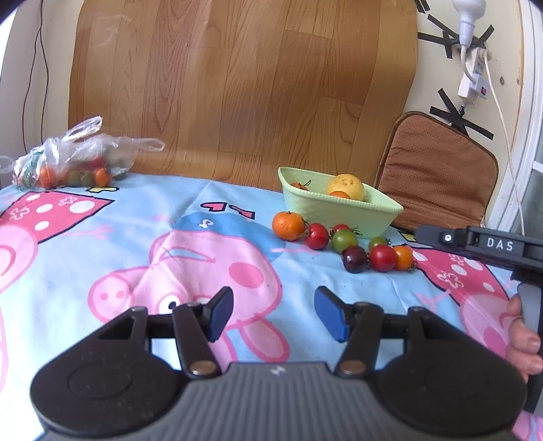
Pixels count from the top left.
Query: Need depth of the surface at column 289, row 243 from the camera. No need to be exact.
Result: 283 mm
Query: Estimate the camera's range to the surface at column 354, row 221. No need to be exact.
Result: 314 mm
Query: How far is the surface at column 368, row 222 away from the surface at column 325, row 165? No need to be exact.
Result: 223 mm
